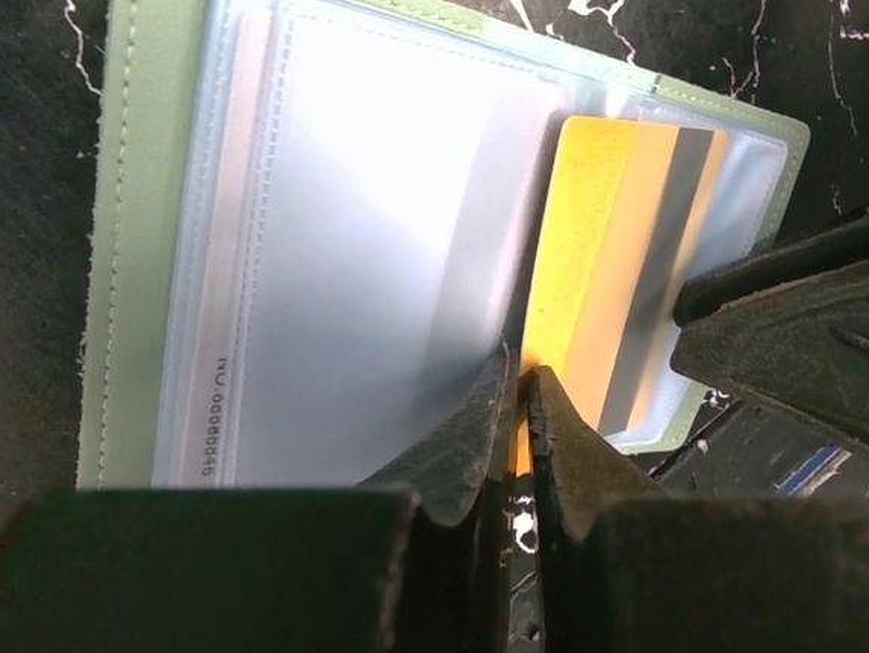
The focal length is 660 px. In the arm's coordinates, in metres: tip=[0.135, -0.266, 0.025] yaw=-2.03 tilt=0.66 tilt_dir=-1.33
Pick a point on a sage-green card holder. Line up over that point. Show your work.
Sage-green card holder: at (336, 114)
Going straight down, the gripper lands at: (499, 352)
Offset right in the picture: about -0.031 m
Offset up in the picture: about 0.059 m
Picture right, in the arm's axes = (cos(yaw), sin(yaw)) = (cos(-2.03), sin(-2.03)) = (-0.443, -0.896)
Picture up, in the arm's axes = (-sin(yaw), cos(yaw)) = (0.896, -0.443)
Move = offset right * picture right + offset up * picture up = -0.031 * (-0.443, -0.896) + 0.059 * (0.896, -0.443) = (0.067, 0.002) m
Target = tip + move = (0.135, -0.266) + (0.067, 0.002) = (0.202, -0.264) m
Length of the move = sqrt(0.067^2 + 0.002^2) = 0.067 m
Already lined up (within 0.02 m)? 0.067 >= 0.02, so no
